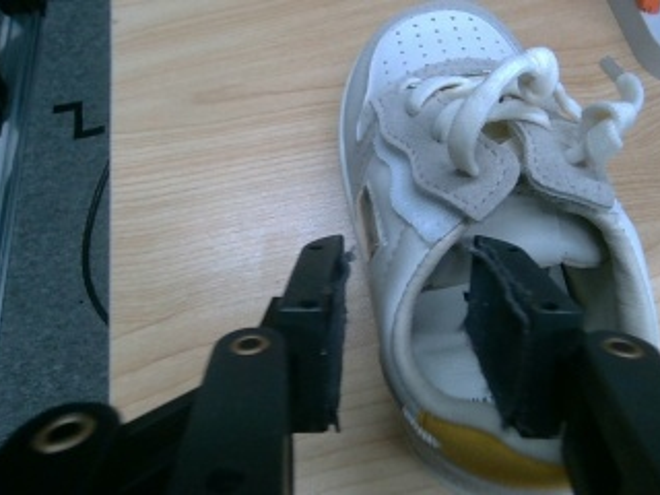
lens-to-surface at (52, 192) distance (m)	0.977
larger camera distance the surface at (133, 130) or the surface at (576, 240)	surface at (133, 130)
farther item, the surface at (349, 21) vs the surface at (62, 217)	surface at (62, 217)
